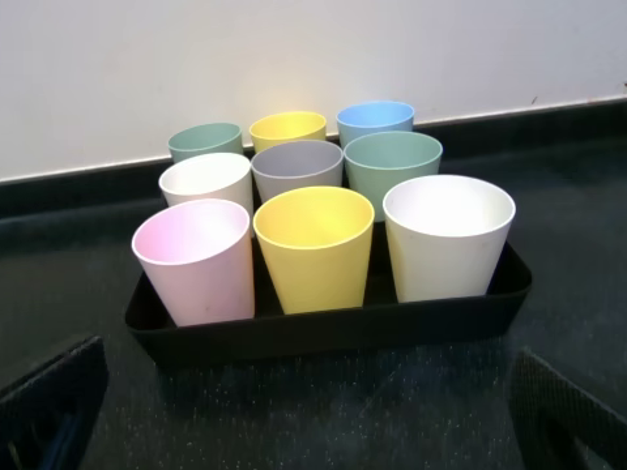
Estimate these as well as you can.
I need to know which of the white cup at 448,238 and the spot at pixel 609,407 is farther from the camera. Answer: white cup at 448,238
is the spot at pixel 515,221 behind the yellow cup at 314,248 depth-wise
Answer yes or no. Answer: yes
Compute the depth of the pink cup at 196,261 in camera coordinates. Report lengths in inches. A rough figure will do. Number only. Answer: 9
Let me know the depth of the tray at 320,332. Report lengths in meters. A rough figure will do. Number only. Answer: 0.27
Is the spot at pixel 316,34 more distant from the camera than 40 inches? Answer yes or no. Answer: no
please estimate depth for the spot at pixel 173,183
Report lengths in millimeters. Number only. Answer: 341
